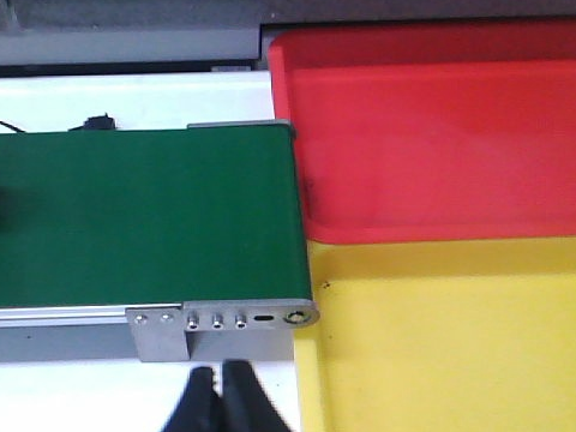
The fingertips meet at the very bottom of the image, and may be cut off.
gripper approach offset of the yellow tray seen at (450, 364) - 0.237 m
